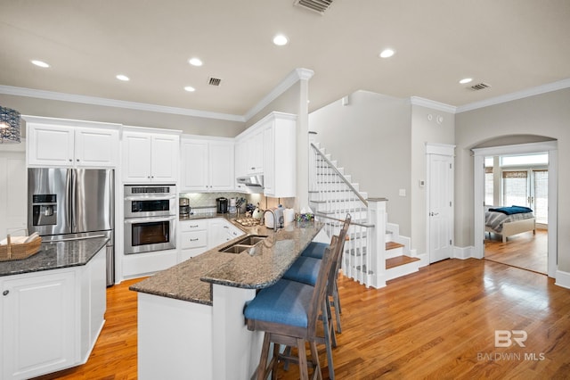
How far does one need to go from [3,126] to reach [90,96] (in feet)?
7.46

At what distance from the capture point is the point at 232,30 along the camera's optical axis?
2.46m

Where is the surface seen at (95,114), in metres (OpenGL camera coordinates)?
(-3.36, 1.33, -4.33)

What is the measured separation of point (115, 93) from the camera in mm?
4066

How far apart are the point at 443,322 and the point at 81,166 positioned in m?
5.26

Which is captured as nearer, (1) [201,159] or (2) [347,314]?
(2) [347,314]

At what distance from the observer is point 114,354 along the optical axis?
88.1 inches

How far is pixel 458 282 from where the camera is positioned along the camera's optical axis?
3.88 metres

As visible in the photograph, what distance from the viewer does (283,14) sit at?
2213mm

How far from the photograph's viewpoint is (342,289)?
3.60m

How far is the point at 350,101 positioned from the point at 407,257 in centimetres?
366

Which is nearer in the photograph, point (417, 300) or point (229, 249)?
point (229, 249)

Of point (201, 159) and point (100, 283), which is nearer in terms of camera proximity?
point (100, 283)

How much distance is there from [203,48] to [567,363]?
466 centimetres

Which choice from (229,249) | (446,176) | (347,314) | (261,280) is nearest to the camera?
(261,280)

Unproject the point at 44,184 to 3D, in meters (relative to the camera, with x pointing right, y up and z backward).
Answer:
(-3.35, 0.08, -3.39)

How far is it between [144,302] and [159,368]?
411 mm

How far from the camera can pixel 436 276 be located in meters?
4.10

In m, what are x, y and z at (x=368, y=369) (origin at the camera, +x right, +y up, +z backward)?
(0.69, -1.49, -2.03)

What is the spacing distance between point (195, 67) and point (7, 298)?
9.61ft

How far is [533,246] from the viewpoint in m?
5.96

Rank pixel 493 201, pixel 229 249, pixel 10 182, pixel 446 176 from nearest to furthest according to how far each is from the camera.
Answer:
1. pixel 229 249
2. pixel 10 182
3. pixel 446 176
4. pixel 493 201

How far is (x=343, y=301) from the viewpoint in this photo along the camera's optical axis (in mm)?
3230
